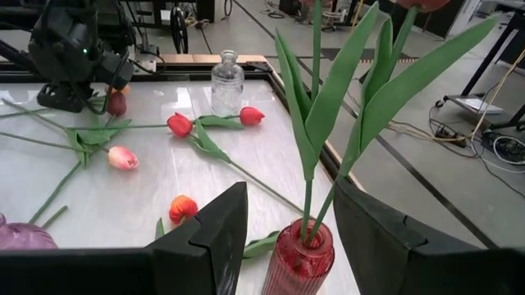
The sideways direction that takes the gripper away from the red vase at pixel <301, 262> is left.
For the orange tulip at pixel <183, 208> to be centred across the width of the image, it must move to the right.
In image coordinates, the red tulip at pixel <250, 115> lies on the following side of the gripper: left.
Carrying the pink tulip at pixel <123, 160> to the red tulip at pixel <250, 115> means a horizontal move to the right in the frame.
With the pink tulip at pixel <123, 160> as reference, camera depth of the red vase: closer.
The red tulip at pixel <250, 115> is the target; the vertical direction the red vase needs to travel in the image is up.
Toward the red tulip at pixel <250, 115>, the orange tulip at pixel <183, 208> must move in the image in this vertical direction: up.
